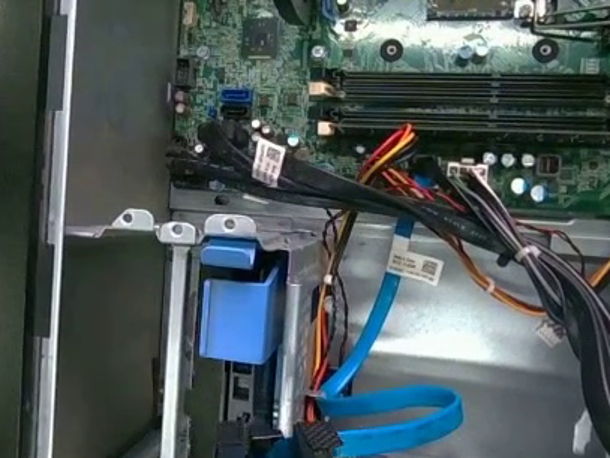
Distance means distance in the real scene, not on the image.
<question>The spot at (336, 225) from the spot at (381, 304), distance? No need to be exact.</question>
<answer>approximately 4 cm</answer>
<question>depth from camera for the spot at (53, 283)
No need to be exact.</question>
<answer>approximately 19 cm</answer>
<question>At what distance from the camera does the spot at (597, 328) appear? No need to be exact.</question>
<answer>approximately 23 cm</answer>
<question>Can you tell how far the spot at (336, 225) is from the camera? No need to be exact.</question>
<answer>approximately 28 cm</answer>
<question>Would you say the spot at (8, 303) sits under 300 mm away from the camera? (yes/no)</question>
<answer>yes</answer>
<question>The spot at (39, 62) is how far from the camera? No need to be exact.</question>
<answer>approximately 18 cm</answer>
